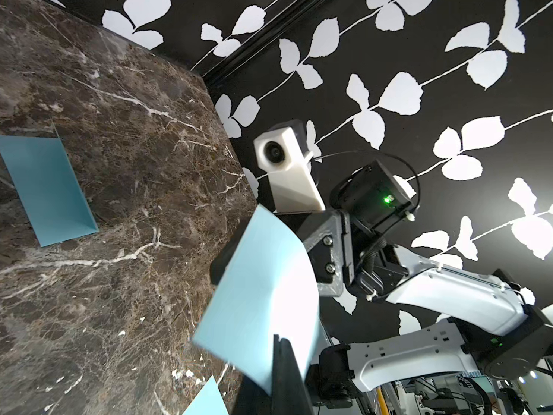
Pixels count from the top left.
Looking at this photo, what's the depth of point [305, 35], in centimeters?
71.3
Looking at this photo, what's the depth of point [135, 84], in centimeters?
47.4
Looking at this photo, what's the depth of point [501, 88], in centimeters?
59.5
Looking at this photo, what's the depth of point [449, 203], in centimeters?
67.2
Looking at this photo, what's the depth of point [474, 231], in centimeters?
66.6
